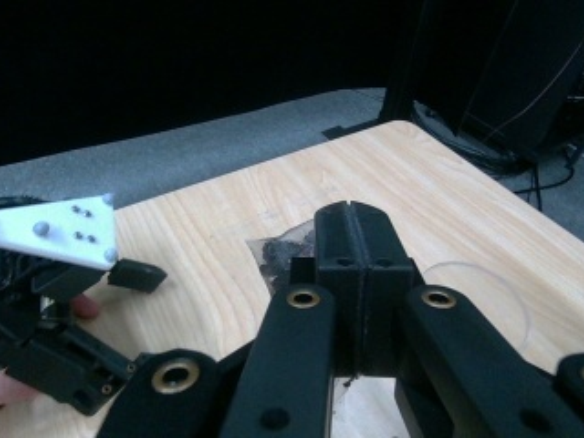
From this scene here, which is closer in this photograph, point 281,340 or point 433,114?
point 281,340

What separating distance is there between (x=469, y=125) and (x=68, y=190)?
1540mm

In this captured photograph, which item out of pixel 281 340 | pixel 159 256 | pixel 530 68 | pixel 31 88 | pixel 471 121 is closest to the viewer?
pixel 281 340

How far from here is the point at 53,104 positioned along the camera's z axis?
1052 millimetres

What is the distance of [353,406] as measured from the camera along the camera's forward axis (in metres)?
0.282

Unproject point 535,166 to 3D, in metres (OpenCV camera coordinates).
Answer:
(0.976, -0.208, 1.543)

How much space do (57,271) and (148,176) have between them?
1.275 m

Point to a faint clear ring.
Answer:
[477, 302]

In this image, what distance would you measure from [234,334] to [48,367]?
0.133m

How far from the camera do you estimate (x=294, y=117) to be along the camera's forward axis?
1759 millimetres

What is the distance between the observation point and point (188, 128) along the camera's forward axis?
5.385ft

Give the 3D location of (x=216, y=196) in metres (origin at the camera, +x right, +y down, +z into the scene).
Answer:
(-0.081, -0.025, 0.434)

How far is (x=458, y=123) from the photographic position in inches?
64.44

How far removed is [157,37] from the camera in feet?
3.530

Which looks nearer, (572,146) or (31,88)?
(31,88)

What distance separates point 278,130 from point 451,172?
1.254 m

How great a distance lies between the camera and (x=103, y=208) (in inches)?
9.55

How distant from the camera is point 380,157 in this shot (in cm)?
50.4
